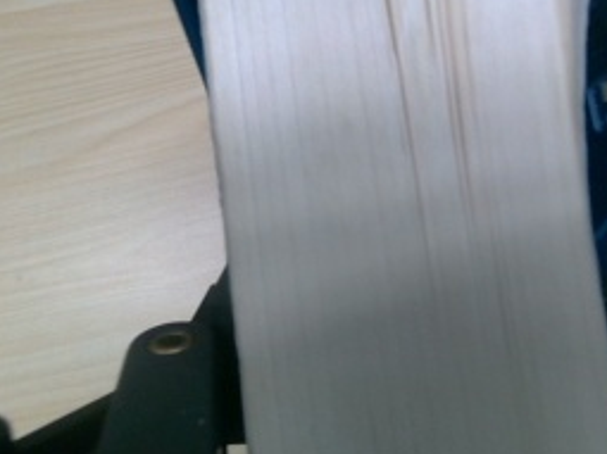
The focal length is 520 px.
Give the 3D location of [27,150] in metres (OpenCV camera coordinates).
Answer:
(-0.156, -0.044, 0.307)

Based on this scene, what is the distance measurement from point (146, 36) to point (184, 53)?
2.5 cm

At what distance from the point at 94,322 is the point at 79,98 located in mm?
129

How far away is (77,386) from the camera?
286 millimetres

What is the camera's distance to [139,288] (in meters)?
0.292

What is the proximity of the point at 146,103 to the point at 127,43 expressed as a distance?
0.039 metres

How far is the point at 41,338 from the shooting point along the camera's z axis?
0.291 metres

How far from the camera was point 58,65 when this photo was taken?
1.029 feet

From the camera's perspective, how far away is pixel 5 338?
0.957 feet

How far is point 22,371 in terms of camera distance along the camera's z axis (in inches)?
11.37

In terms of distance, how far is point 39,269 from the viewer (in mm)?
297

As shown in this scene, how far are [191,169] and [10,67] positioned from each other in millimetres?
124

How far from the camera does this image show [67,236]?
298 mm

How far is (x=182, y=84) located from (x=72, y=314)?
5.64 inches

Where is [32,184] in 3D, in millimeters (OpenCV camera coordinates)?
(-152, -24, 304)

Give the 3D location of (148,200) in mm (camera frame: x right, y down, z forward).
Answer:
(-86, -15, 299)

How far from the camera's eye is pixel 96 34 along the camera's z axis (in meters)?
0.316

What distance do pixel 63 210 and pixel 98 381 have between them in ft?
0.317
